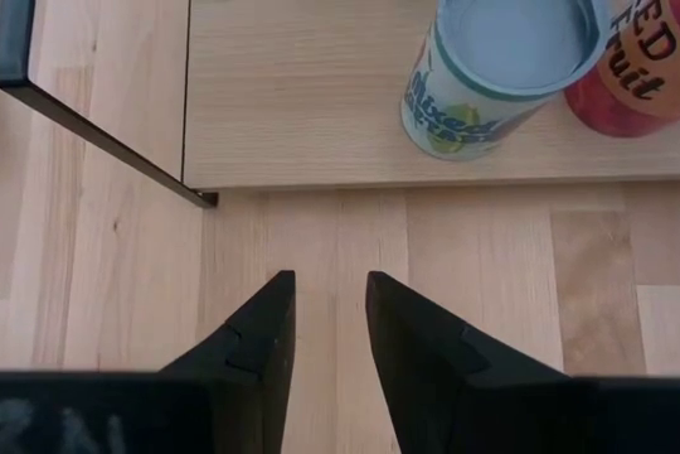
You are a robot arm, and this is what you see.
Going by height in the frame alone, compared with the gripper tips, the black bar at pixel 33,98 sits higher.
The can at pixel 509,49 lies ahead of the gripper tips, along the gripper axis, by 3.1 inches.
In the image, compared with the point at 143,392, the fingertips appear higher.
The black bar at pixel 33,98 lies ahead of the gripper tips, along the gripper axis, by 1.3 inches.
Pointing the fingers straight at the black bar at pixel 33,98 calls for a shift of 3.6 inches left and 1.9 inches up.
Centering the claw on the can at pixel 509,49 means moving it 2.9 inches right and 2.6 inches up.
